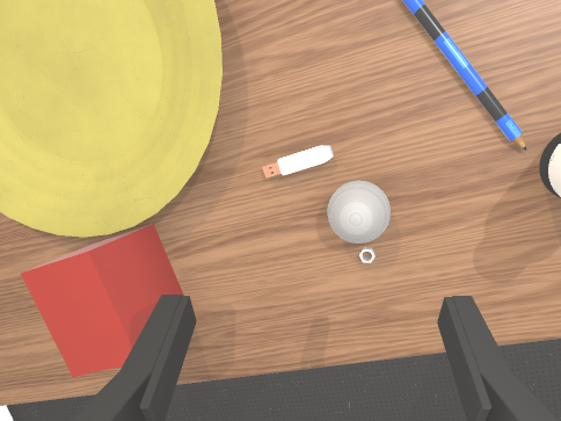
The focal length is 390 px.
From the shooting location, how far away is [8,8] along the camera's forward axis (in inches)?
11.78

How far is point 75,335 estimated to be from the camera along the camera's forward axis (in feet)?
0.873

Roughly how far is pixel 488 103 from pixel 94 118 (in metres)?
0.268

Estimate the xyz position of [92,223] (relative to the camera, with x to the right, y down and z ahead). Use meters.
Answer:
(-0.134, 0.010, 0.299)

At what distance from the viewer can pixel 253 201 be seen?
0.927 ft

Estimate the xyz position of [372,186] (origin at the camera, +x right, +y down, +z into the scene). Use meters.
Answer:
(0.057, -0.015, 0.232)

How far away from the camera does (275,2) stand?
249mm

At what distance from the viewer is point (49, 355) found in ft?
1.219

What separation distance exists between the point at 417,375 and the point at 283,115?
0.872 m

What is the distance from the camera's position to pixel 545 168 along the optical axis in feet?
0.701

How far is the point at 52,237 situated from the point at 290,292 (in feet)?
0.664

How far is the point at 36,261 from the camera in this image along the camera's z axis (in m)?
0.350

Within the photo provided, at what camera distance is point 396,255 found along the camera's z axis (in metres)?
0.261
